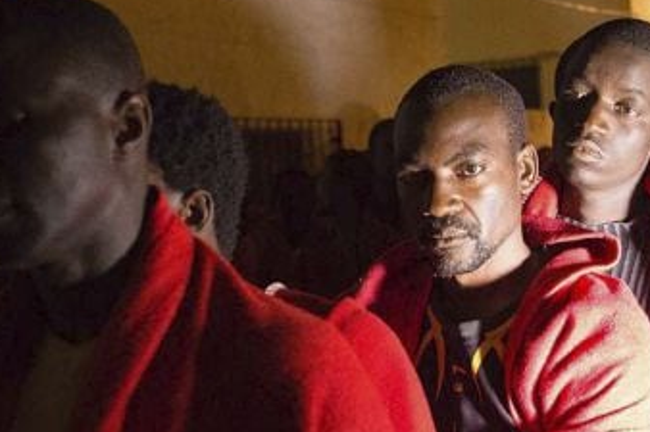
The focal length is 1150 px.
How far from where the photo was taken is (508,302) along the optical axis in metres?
2.24

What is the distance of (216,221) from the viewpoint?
224 centimetres

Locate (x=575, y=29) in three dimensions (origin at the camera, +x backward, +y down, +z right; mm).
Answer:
(-16169, -2677, 3580)

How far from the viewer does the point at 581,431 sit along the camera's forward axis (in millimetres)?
1875

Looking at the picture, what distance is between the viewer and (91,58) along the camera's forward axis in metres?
1.59

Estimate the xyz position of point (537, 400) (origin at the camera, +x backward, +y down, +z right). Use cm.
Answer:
(-195, 32, 37)

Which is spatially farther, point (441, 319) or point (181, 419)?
point (441, 319)

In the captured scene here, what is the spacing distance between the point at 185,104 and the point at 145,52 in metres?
6.42

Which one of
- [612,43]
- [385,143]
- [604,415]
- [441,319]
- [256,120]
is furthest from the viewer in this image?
[256,120]

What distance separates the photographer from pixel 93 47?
1.59 meters

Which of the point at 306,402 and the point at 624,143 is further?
the point at 624,143

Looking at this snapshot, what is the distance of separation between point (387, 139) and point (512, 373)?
13.4ft

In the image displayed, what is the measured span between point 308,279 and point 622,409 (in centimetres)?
410

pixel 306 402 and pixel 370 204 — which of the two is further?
pixel 370 204

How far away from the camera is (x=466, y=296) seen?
90.1 inches

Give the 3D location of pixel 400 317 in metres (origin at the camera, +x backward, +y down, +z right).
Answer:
(-2.32, 0.21, 0.15)

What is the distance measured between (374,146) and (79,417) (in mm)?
4649

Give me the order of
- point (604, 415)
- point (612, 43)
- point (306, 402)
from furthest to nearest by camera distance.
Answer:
point (612, 43) > point (604, 415) > point (306, 402)

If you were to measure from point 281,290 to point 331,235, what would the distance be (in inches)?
169

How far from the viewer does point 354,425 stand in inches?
56.9

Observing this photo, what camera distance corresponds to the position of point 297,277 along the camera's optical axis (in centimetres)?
601

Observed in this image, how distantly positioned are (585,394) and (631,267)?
0.80 metres

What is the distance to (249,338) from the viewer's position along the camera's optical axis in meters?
1.48
